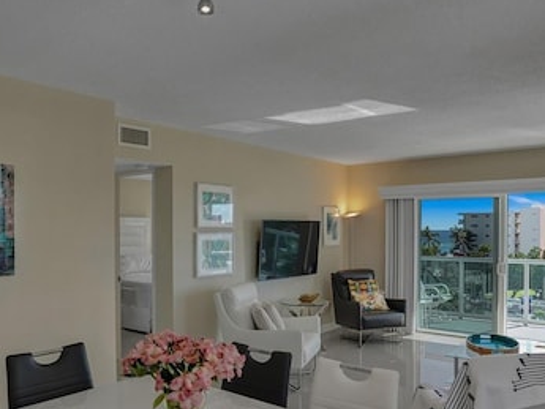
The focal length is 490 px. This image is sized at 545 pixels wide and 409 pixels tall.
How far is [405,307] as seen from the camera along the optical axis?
6.53 meters

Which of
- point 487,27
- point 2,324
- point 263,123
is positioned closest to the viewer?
point 487,27

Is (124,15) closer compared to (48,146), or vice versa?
(124,15)

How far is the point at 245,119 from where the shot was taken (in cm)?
451

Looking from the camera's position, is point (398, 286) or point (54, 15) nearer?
point (54, 15)

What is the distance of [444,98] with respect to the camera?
3.81 meters

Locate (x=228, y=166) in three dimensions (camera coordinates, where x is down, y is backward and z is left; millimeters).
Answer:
(-415, -5559, 499)

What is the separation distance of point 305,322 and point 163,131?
8.21 ft

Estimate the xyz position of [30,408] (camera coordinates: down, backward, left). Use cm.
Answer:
(88, -203, 104)

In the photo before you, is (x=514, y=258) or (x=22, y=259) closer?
(x=22, y=259)

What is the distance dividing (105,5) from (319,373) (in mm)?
1975

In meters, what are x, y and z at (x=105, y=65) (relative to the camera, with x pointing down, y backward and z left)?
(-0.86, -3.13, 1.05)

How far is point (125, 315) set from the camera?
6894 millimetres

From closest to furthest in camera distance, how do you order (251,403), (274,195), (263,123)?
(251,403) < (263,123) < (274,195)

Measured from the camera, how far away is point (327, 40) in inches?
107

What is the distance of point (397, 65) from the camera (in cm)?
309

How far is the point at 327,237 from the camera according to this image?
724 cm

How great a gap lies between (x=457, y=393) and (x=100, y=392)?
1.78m

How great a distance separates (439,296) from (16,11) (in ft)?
20.8

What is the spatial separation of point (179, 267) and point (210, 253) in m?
0.44

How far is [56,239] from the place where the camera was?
3539 mm

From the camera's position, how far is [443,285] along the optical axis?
276 inches

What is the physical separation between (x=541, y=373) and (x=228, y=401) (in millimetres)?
1552
